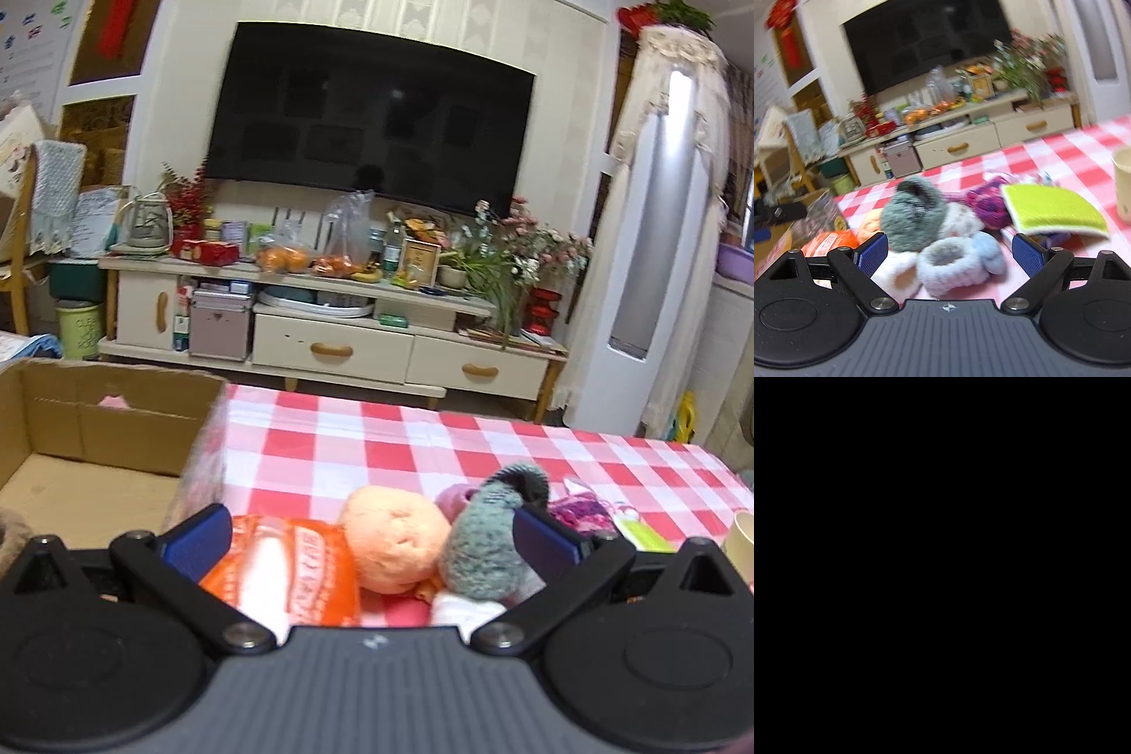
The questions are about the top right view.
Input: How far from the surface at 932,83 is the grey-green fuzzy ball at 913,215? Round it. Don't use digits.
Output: one hundred thirty-three centimetres
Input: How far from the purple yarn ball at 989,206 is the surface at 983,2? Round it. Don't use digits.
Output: one hundred fifty-six centimetres
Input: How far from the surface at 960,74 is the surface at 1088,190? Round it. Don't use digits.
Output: one hundred forty-one centimetres
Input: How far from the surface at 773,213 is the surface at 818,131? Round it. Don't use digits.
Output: one hundred ninety-three centimetres
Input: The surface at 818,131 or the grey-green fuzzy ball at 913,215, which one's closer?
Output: the grey-green fuzzy ball at 913,215
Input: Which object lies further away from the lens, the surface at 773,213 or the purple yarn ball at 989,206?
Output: the purple yarn ball at 989,206
